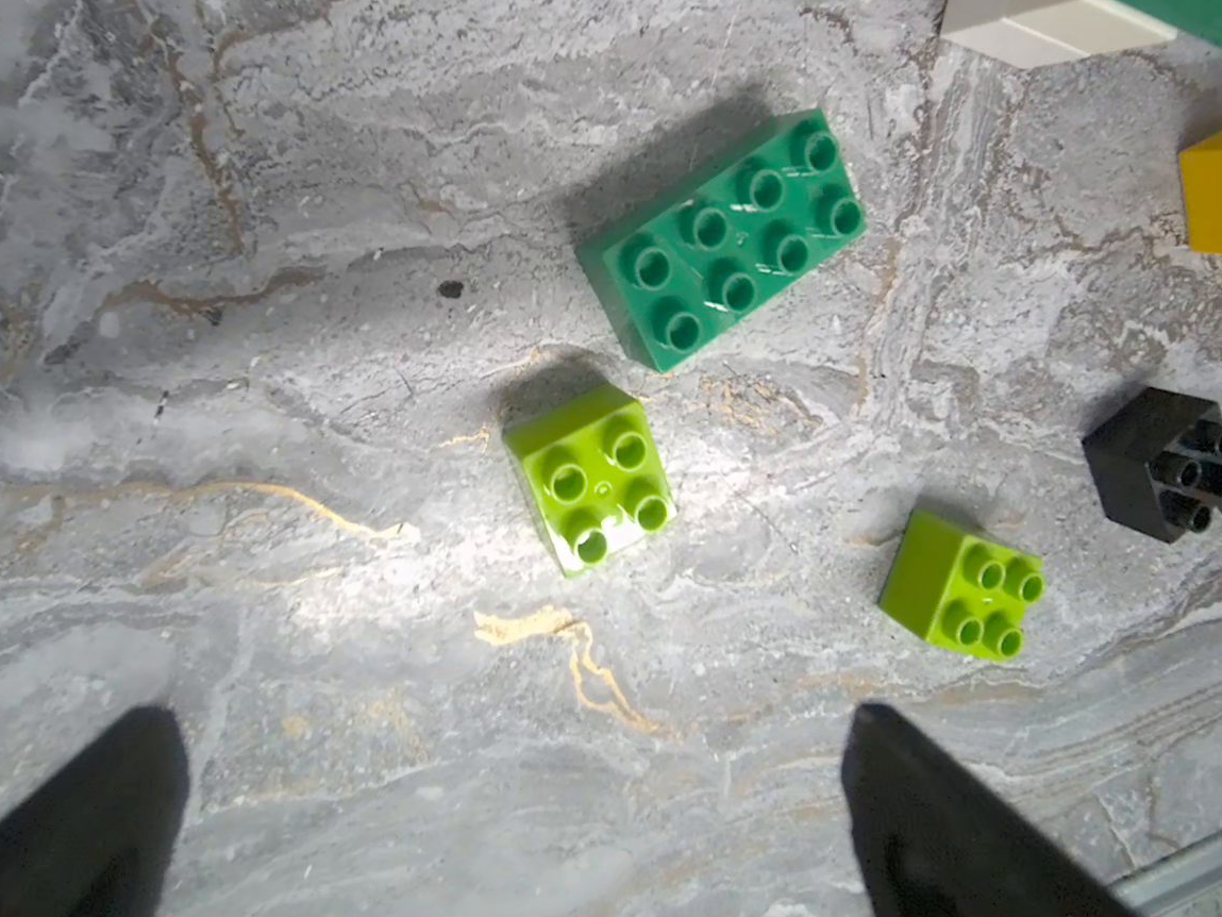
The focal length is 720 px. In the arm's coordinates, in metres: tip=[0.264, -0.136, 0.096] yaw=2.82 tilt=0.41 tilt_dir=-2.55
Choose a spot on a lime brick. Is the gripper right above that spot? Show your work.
Lime brick: at (590, 470)
Where the gripper would land: (428, 522)
Offset right in the picture ≈ 0.034 m
Offset up in the picture ≈ 0.015 m
Picture right, in the arm's axes = (cos(yaw), sin(yaw)) = (cos(2.82), sin(2.82)) = (-0.949, 0.316)
Picture up, in the arm's axes = (-sin(yaw), cos(yaw)) = (-0.316, -0.949)
Move = offset right * picture right + offset up * picture up = 0.034 * (-0.949, 0.316) + 0.015 * (-0.316, -0.949) = (-0.037, -0.003) m
Goal = tip + move = (0.264, -0.136) + (-0.037, -0.003) = (0.227, -0.139) m
Length of the move = sqrt((-0.037)^2 + (-0.003)^2) = 0.037 m
Lined up (within 0.02 m)? 0.037 >= 0.02, so no
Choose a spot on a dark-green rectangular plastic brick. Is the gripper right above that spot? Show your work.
Dark-green rectangular plastic brick: at (733, 235)
Where the gripper would land: (428, 522)
Offset right in the picture ≈ 0.067 m
Offset up in the picture ≈ 0.064 m
Picture right, in the arm's axes = (cos(yaw), sin(yaw)) = (cos(2.82), sin(2.82)) = (-0.949, 0.316)
Picture up, in the arm's axes = (-sin(yaw), cos(yaw)) = (-0.316, -0.949)
Move = offset right * picture right + offset up * picture up = 0.067 * (-0.949, 0.316) + 0.064 * (-0.316, -0.949) = (-0.084, -0.040) m
Goal = tip + move = (0.264, -0.136) + (-0.084, -0.040) = (0.180, -0.176) m
Length of the move = sqrt((-0.084)^2 + (-0.040)^2) = 0.093 m
Lined up (within 0.02 m)? 0.093 >= 0.02, so no
